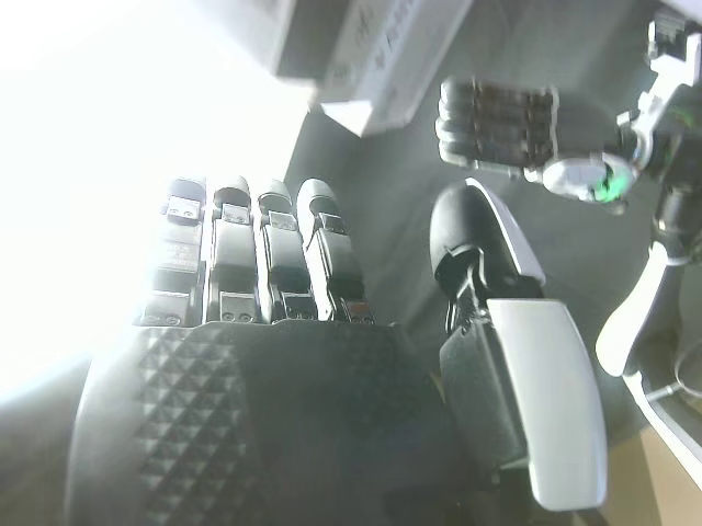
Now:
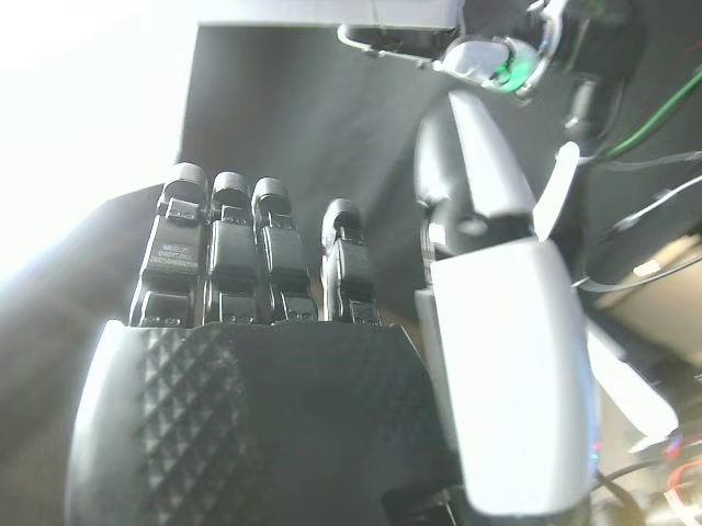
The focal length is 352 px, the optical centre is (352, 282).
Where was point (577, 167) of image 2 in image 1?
[666, 267]
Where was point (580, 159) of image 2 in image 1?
[669, 260]
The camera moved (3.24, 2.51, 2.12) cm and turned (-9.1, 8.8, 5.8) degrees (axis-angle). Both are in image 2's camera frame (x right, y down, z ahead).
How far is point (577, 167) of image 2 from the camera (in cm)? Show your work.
Same point in image 1: (666, 267)
Lens distortion: too large to triangulate
Depth by eye ≈ 43.2 cm
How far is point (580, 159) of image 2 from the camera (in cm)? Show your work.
Same point in image 1: (669, 260)
Lens distortion: too large to triangulate
Depth by eye ≈ 42.7 cm
